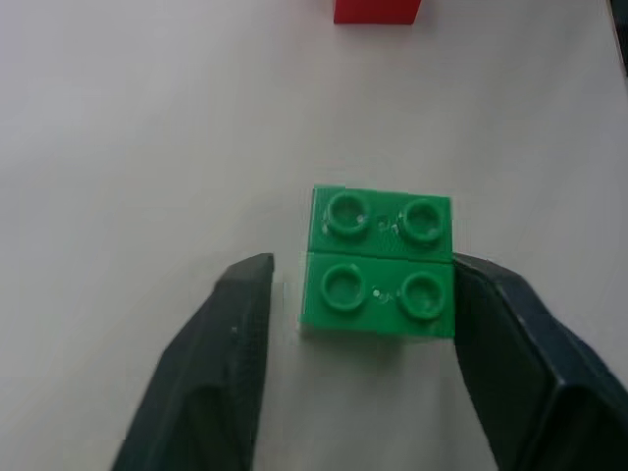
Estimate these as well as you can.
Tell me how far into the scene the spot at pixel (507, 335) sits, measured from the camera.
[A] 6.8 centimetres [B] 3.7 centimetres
A
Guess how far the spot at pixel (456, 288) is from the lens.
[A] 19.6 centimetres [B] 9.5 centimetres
B
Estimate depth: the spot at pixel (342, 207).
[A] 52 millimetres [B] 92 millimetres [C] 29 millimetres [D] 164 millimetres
B
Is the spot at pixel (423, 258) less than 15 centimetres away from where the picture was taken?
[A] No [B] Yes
B
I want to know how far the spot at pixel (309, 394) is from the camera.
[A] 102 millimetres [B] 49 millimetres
A
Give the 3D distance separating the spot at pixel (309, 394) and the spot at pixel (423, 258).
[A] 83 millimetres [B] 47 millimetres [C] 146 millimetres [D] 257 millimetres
B
